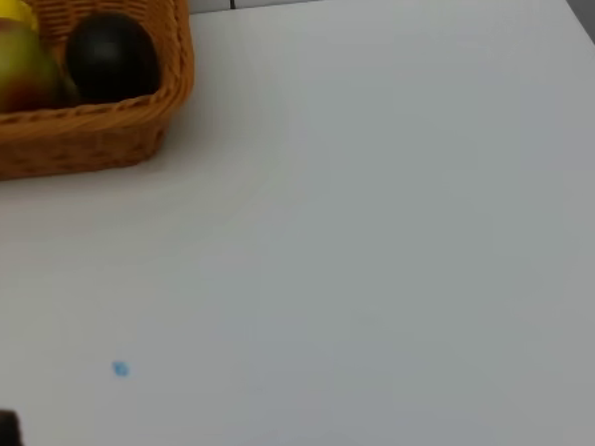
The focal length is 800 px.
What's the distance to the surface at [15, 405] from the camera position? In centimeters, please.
It's roughly 43.6 centimeters from the lens.
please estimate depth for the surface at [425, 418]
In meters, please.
About 0.420 meters.
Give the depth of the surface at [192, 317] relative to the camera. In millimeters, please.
The camera is 471 millimeters from the surface at [192, 317].
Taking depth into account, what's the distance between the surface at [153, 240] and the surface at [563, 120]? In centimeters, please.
Approximately 30.5 centimeters.
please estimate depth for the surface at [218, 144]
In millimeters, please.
The camera is 580 millimeters from the surface at [218, 144].
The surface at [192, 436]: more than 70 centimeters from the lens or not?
No
